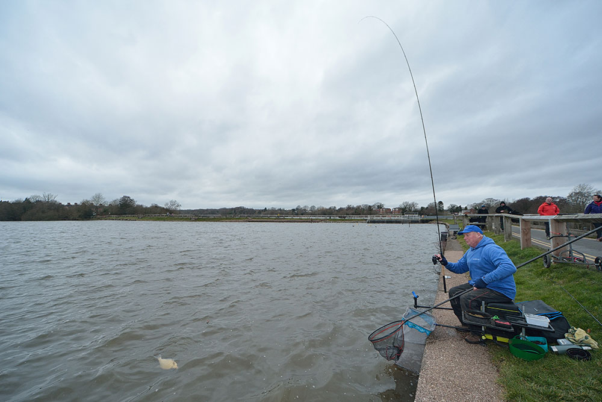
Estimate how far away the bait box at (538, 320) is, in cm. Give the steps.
Endpoints: (525, 318), (549, 322)
True size ≈ 37.2 cm
Size in pixels = √((549 - 525)² + (322 - 318)²) = 24 px
Focal length ≈ 260 px
Depth = focal length · true size / size in pixels = 260 · 37.2 / 24 = 403.0 cm
